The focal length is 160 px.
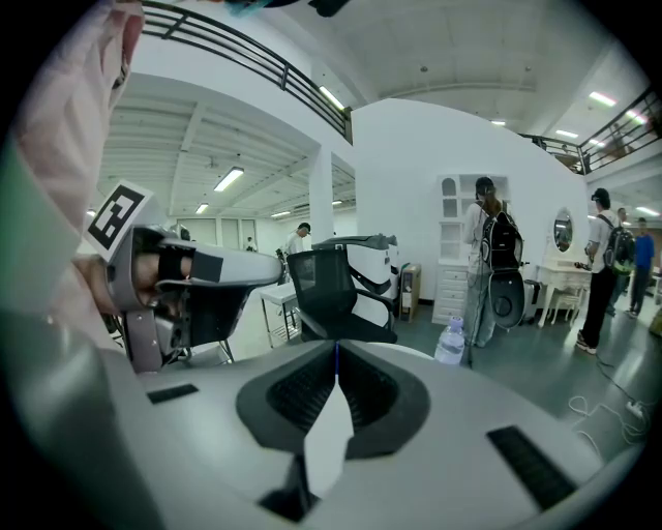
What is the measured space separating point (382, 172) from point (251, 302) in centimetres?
349.4

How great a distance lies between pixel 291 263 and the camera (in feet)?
3.21

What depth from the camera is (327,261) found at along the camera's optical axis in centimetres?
116.5

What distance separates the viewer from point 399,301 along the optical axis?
190.3cm

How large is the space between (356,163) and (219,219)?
5.09 meters

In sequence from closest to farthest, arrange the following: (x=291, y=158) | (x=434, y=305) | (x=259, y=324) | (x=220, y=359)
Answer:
(x=220, y=359)
(x=434, y=305)
(x=259, y=324)
(x=291, y=158)

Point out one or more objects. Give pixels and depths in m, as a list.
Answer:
- bottle (450, 342): 0.299 m

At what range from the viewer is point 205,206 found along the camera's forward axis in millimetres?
3322

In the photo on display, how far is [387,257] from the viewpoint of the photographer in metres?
1.36

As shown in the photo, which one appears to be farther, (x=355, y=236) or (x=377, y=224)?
(x=377, y=224)

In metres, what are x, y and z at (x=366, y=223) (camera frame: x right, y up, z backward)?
(0.487, 0.658, -2.523)

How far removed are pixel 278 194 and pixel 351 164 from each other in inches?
107.27

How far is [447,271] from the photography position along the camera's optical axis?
4.989ft

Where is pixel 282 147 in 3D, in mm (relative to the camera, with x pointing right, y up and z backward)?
(-857, 1808, -2043)

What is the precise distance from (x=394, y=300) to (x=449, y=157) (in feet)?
7.07

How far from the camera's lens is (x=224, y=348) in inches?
45.51

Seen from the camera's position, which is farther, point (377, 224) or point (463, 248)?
point (377, 224)

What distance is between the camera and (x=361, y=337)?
908 millimetres
